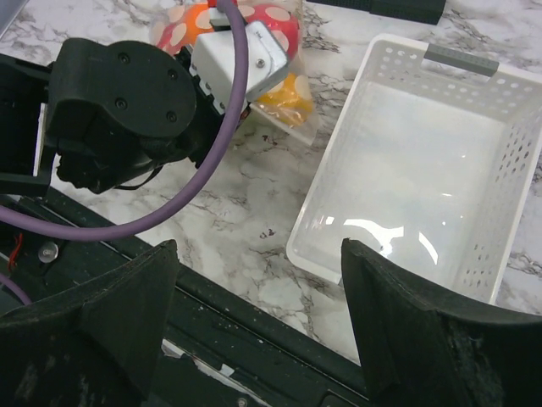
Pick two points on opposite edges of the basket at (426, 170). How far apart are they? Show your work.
Physical span ≈ 20.8 cm
Edge pixels: (328, 145), (523, 205)
Span in the image = √((523 - 328)² + (205 - 145)²) = 204 px
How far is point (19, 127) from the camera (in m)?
0.20
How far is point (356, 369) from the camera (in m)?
0.40
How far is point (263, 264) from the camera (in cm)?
43.6
